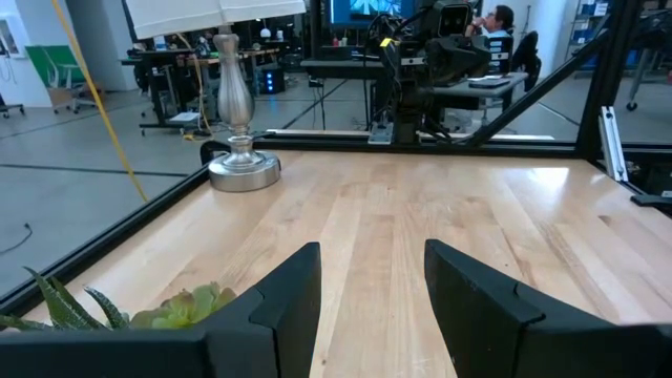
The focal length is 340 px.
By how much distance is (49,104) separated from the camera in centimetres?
550.6

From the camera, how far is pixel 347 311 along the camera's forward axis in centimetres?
32.3

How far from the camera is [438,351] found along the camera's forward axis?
27.8 cm

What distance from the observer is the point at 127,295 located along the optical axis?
350mm

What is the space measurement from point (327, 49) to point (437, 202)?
1.072 m

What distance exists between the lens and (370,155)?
732 millimetres

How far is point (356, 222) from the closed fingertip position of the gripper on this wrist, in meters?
0.369

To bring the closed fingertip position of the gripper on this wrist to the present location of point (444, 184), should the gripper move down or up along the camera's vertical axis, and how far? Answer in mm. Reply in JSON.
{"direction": "up", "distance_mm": 33}

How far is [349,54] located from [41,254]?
221.7 cm

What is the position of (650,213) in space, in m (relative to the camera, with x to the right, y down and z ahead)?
(0.439, 0.030, 0.474)

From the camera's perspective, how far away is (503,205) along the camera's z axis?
51.1 centimetres

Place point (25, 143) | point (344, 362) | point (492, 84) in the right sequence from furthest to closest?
point (25, 143), point (492, 84), point (344, 362)

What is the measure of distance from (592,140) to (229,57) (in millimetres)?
690

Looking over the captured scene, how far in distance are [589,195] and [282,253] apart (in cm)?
48.3

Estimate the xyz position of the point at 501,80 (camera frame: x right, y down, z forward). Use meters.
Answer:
(0.576, -0.397, 1.196)

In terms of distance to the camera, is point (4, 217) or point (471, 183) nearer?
point (471, 183)

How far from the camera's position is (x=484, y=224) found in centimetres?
46.4

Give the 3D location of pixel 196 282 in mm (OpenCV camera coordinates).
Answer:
(-154, 98, 367)

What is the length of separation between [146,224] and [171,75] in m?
4.728

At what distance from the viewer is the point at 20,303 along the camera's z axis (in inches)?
13.25

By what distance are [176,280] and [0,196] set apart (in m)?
3.694

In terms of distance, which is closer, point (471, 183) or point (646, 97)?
point (471, 183)

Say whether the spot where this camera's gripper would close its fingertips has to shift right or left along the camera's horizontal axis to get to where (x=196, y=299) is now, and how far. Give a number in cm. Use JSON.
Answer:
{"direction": "left", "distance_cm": 10.6}

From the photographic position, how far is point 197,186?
1.999ft

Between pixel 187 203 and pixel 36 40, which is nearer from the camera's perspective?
pixel 187 203

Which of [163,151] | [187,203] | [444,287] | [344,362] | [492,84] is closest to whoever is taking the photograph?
[444,287]

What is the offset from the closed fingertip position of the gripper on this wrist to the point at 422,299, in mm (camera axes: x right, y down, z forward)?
(72, 86, 224)
